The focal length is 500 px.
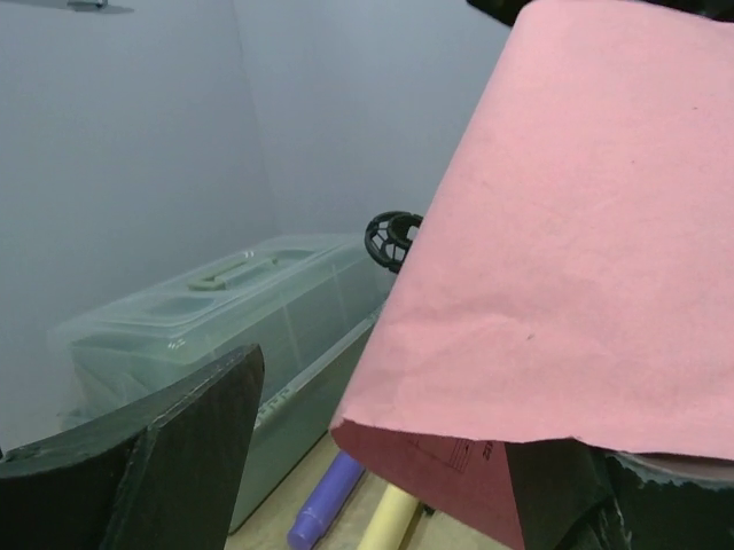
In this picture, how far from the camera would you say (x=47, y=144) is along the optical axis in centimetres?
63.4

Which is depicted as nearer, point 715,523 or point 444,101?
point 715,523

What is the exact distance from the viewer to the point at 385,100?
73.4cm

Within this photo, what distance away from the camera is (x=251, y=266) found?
64.8 centimetres

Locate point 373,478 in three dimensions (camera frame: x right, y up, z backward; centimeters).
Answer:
(0.8, -22.3, -54.1)

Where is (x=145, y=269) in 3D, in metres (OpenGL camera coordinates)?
(-0.320, 0.007, -0.738)

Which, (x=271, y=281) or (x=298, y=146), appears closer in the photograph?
(x=271, y=281)

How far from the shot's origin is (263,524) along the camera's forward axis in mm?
500

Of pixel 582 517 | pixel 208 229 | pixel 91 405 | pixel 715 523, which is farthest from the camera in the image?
pixel 208 229

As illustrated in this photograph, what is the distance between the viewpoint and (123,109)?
2.317ft

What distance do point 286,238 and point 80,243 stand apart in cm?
27.0

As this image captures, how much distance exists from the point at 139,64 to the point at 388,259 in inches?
19.17

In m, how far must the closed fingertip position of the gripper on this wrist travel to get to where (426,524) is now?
0.386

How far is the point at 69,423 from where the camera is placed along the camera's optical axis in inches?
20.97

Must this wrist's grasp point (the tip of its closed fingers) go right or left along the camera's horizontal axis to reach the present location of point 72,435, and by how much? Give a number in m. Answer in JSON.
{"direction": "left", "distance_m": 0.051}

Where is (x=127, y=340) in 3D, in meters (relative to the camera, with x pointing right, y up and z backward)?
(-0.215, -0.060, -0.461)

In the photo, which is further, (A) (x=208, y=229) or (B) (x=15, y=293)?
(A) (x=208, y=229)

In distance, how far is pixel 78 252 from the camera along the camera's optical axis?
0.666 m

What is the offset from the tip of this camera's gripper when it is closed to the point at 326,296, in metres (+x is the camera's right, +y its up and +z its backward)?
(-0.053, -0.001, -0.472)

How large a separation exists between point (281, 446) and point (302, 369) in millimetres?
85

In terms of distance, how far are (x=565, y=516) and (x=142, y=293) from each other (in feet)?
1.900

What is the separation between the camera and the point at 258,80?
85.7 cm

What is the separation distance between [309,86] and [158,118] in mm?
232

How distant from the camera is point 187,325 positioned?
461mm

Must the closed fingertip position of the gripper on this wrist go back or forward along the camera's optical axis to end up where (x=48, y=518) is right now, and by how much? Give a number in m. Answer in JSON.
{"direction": "back", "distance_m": 0.087}

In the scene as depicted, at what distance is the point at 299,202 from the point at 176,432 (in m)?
0.815

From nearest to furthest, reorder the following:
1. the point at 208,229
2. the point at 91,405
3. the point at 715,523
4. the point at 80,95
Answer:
1. the point at 715,523
2. the point at 91,405
3. the point at 80,95
4. the point at 208,229
